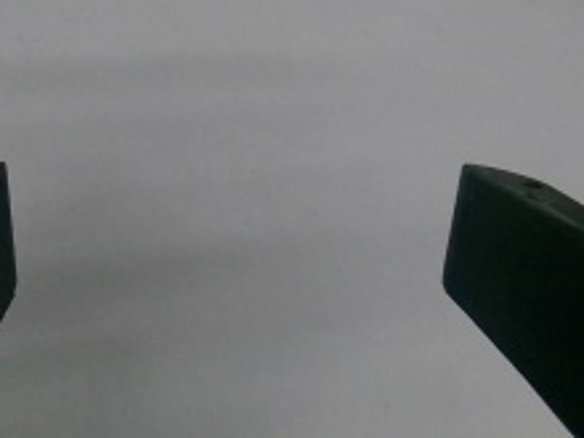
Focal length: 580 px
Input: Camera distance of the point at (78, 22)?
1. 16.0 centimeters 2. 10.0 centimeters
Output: 1
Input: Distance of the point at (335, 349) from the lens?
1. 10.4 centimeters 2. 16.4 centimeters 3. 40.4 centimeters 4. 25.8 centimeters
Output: 2
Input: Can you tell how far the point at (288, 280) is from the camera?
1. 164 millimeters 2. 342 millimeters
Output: 1
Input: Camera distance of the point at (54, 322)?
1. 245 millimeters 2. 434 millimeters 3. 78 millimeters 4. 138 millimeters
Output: 4
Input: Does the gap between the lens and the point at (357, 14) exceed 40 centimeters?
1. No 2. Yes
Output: 1
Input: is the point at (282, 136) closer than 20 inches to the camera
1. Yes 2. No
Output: 1
